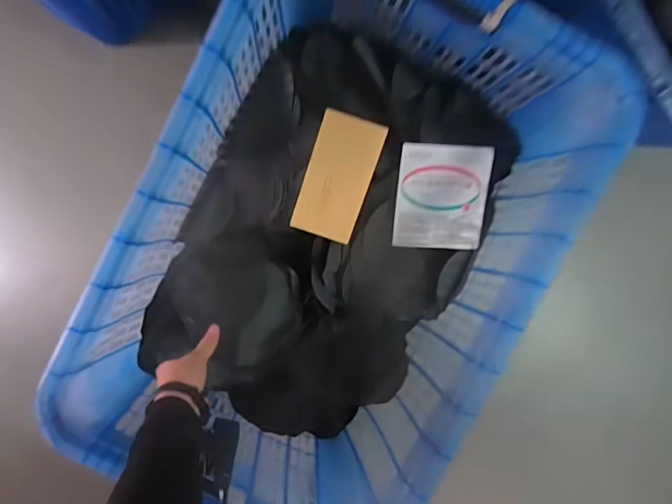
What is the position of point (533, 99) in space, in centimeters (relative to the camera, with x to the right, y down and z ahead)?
(28.5, -22.0, 75.2)

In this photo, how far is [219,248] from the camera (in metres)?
0.816

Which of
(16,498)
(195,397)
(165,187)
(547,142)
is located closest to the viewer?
(195,397)

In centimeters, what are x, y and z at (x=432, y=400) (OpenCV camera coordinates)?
(13.9, 21.7, 70.6)

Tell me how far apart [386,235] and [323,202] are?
11.7cm

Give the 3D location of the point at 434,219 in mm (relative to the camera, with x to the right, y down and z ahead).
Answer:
(158, -50, 816)

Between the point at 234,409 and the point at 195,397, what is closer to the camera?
the point at 195,397

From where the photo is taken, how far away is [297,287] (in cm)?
86.0

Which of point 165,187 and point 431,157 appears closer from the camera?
point 165,187

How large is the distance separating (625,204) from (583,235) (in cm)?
21.2

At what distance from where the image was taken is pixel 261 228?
2.701 feet

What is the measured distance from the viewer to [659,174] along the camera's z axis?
1478 mm

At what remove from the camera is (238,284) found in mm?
843

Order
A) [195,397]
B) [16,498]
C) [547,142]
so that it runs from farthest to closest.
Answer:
[16,498], [547,142], [195,397]

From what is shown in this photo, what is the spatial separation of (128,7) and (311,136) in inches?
15.64

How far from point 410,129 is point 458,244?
20.2 cm

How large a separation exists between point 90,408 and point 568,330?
1.576 metres

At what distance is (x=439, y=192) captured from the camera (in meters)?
0.803

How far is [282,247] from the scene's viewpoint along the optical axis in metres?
0.838

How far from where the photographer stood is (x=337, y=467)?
2.658 feet

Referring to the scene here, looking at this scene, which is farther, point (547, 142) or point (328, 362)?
point (328, 362)

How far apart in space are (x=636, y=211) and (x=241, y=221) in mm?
1326

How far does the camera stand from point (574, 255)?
1.791 m
